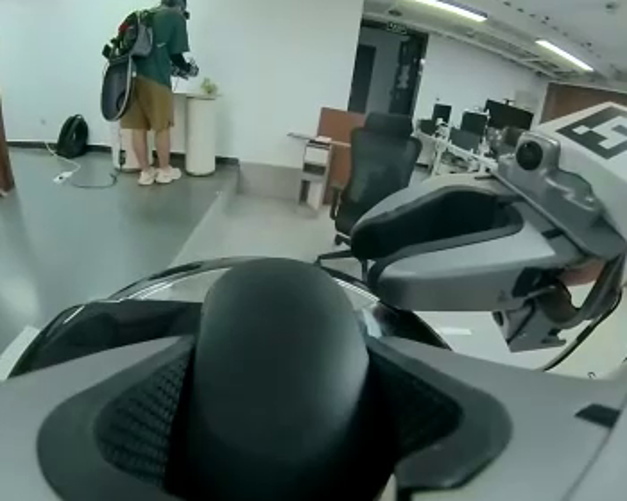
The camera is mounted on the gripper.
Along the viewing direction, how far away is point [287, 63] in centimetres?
221 centimetres

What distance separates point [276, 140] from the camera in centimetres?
262 centimetres

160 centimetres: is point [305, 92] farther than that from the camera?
yep

